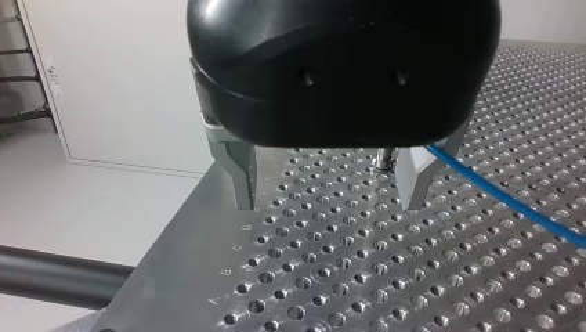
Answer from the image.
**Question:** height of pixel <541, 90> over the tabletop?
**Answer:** 0 mm.

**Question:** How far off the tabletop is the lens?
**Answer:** 166 mm.

